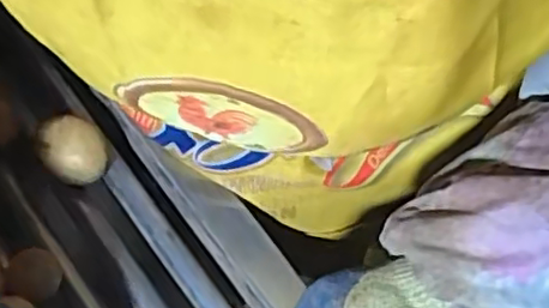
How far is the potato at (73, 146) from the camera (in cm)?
49.8
